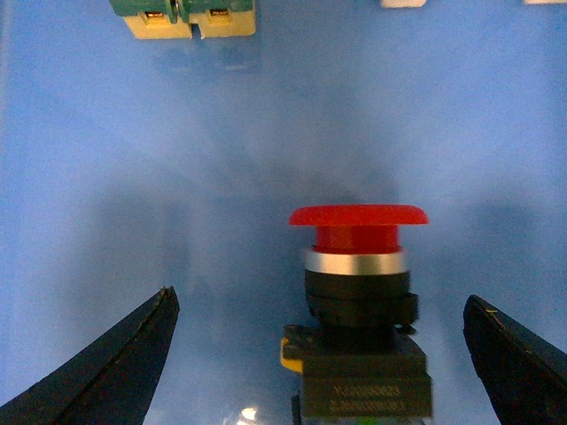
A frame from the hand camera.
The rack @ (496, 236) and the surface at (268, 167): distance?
I don't see a rack.
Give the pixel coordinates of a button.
(359, 266)
